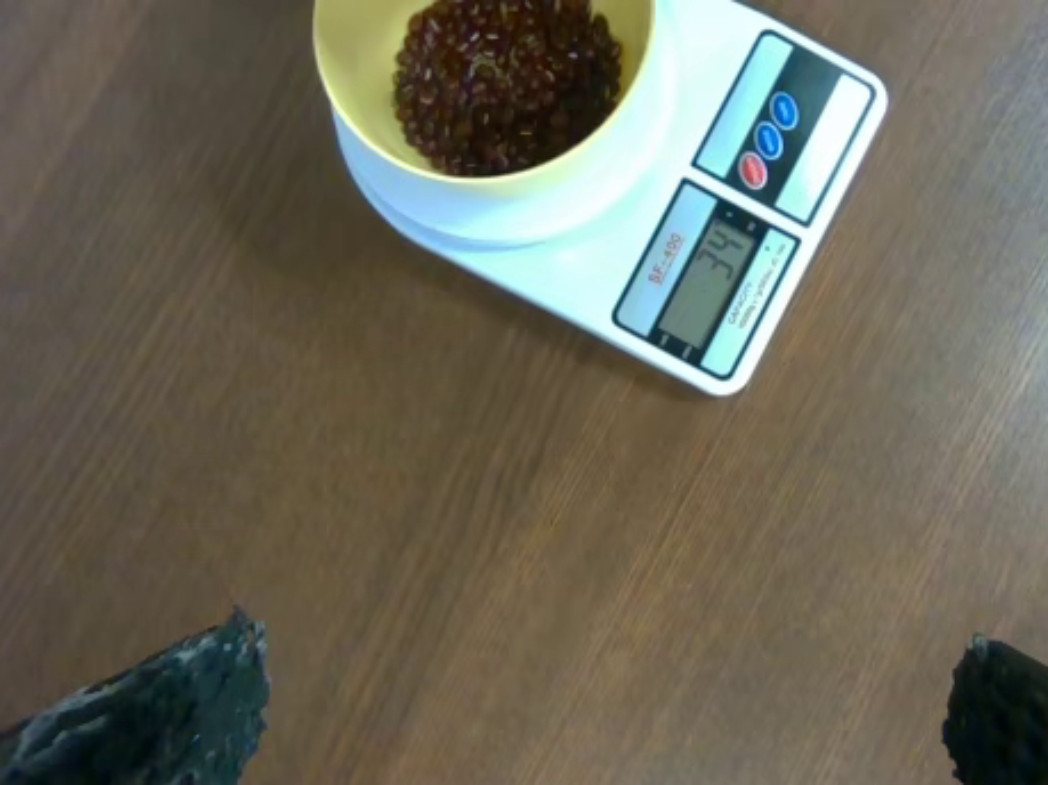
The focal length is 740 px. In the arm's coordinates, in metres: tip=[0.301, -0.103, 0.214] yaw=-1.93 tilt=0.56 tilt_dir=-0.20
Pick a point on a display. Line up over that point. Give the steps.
Display: at (718, 263)
Going straight down, the gripper lands at: (668, 543)
Gap right in the picture: about 0.021 m
Gap up in the picture: about 0.116 m
Picture right, in the arm's axes = (cos(yaw), sin(yaw)) = (cos(-1.93), sin(-1.93)) = (-0.352, -0.936)
Picture up, in the arm's axes = (-sin(yaw), cos(yaw)) = (0.936, -0.352)
Move = gap right * picture right + gap up * picture up = 0.021 * (-0.352, -0.936) + 0.116 * (0.936, -0.352) = (0.101, -0.060) m
New position = tip + move = (0.301, -0.103) + (0.101, -0.060) = (0.402, -0.163) m
Distance to move = sqrt(0.101^2 + (-0.060)^2) = 0.117 m
Lined up before moving (within 0.02 m)? 0.117 >= 0.02, so no
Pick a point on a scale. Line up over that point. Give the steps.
Scale: at (660, 249)
Going straight down, the gripper lands at: (668, 543)
Gap right in the picture: about -0.003 m
Gap up in the picture: about 0.121 m
Picture right, in the arm's axes = (cos(yaw), sin(yaw)) = (cos(-1.93), sin(-1.93)) = (-0.352, -0.936)
Picture up, in the arm's axes = (-sin(yaw), cos(yaw)) = (0.936, -0.352)
Move = gap right * picture right + gap up * picture up = -0.003 * (-0.352, -0.936) + 0.121 * (0.936, -0.352) = (0.114, -0.040) m
New position = tip + move = (0.301, -0.103) + (0.114, -0.040) = (0.415, -0.143) m
Distance to move = sqrt(0.114^2 + (-0.040)^2) = 0.121 m
Lined up before moving (within 0.02 m)? 0.121 >= 0.02, so no
